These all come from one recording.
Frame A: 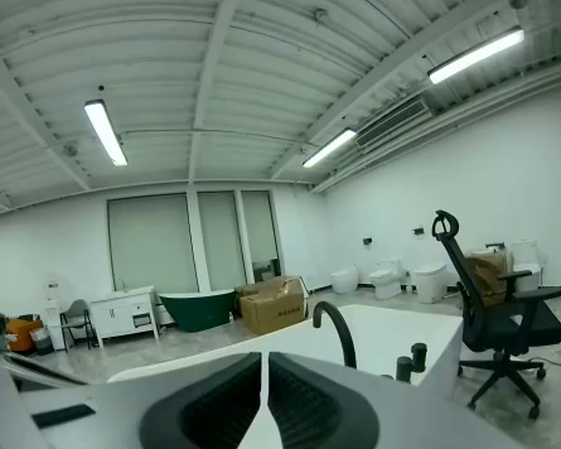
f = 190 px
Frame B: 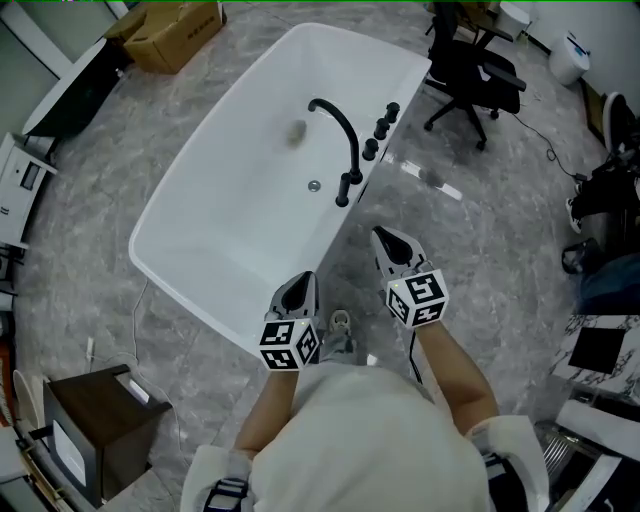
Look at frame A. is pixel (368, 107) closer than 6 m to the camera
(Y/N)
Y
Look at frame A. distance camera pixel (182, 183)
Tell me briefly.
That's 3.44 m.
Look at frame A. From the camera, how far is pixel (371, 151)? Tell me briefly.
3.31 m from the camera.
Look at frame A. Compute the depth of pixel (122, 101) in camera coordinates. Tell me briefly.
Estimated at 1.54 m.
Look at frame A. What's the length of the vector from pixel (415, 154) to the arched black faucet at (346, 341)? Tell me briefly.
roughly 3.70 m
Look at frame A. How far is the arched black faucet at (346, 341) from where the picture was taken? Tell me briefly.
Somewhere near 0.32 m.
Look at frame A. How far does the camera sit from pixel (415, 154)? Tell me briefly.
It's about 2.93 m away.
